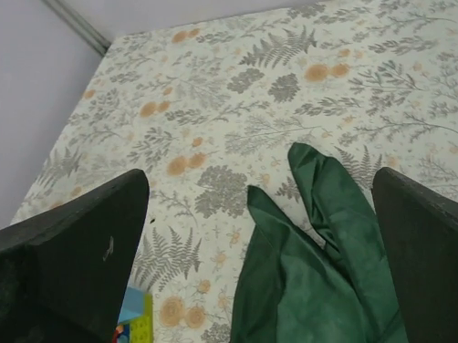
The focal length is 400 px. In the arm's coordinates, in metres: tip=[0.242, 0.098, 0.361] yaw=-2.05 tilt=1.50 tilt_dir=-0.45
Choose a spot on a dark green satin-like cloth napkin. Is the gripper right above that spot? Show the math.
Dark green satin-like cloth napkin: at (316, 296)
Where the gripper would land: (405, 324)
Offset right in the image ≈ -0.088 m
Offset up in the image ≈ 0.031 m
Image right, in the arm's axes = (cos(yaw), sin(yaw)) = (cos(-2.05), sin(-2.05)) = (-0.461, -0.887)
Image up, in the arm's axes = (-sin(yaw), cos(yaw)) = (0.887, -0.461)
Move = offset right × image right + offset up × image up = -0.088 × (-0.461, -0.887) + 0.031 × (0.887, -0.461) = (0.068, 0.064) m
New position = tip + move = (0.242, 0.098) + (0.068, 0.064) = (0.310, 0.162) m
Distance to move = √(0.068² + 0.064²) = 0.093 m
Lined up (within 0.02 m)? 0.093 ≥ 0.02, so no
